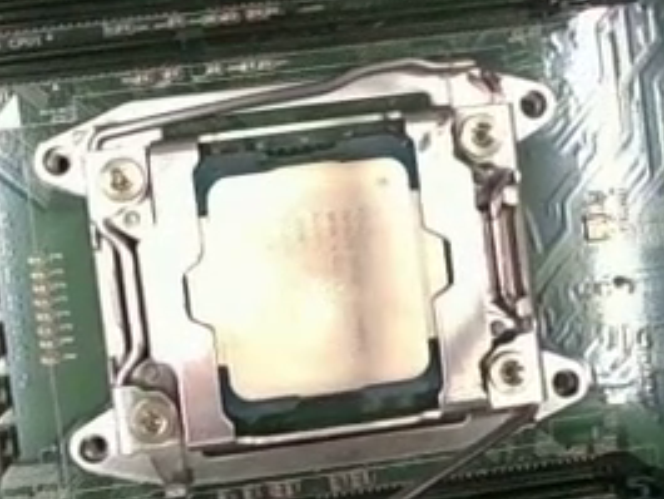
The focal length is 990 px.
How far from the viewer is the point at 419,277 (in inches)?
7.62

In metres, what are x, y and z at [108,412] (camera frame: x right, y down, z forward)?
(-0.044, 0.032, 0.196)

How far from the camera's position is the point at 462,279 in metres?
0.20

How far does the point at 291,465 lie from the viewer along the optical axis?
200 mm

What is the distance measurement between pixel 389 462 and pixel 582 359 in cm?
4.4

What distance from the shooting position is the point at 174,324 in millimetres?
191

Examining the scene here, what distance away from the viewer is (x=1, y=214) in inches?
7.57

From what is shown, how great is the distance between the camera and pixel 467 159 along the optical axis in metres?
0.20

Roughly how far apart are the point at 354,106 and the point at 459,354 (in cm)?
5.2

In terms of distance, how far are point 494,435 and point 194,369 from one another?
2.44 inches

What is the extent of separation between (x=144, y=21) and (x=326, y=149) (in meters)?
0.04

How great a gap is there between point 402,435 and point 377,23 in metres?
0.08

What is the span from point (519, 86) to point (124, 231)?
84 mm

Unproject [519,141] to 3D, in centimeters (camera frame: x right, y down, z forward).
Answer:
(3.8, -2.2, 20.1)

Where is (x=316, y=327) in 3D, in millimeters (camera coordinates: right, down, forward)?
(-3, 15, 192)

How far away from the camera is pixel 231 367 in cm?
19.1

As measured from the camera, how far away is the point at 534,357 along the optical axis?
0.656 feet

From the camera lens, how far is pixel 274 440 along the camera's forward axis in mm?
195
